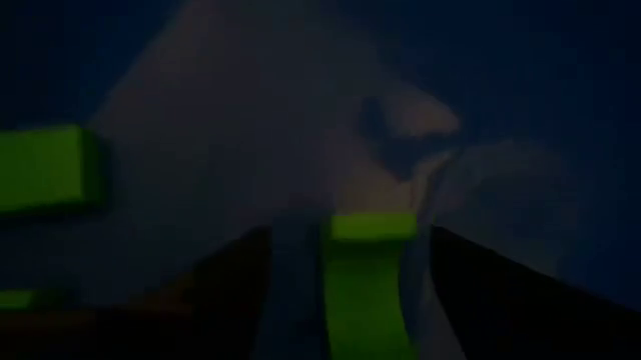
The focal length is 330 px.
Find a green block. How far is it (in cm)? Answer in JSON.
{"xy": [50, 156], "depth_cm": 11.4}
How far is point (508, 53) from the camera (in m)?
0.161
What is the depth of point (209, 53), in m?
0.143
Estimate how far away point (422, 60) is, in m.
0.155
